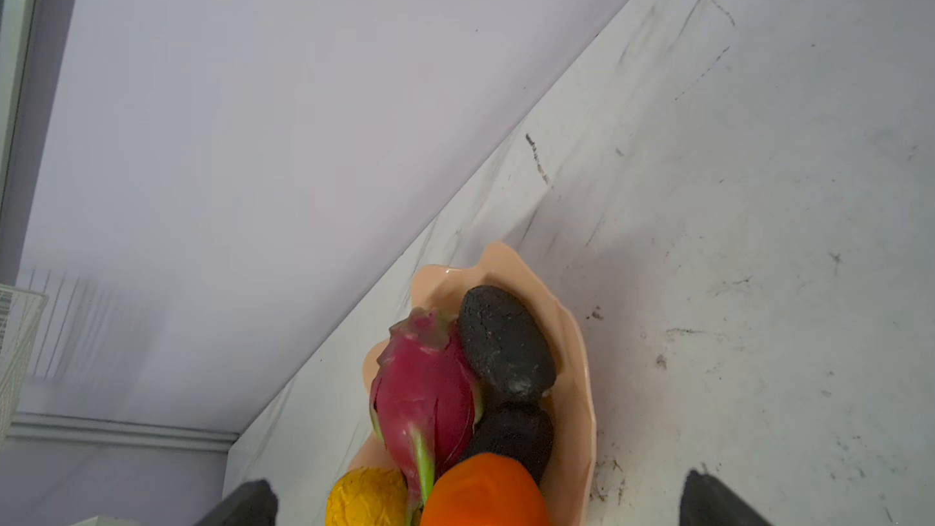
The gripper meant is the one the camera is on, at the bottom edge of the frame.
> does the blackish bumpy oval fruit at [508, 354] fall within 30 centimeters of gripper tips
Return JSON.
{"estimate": true}
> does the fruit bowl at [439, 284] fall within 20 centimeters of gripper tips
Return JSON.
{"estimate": false}
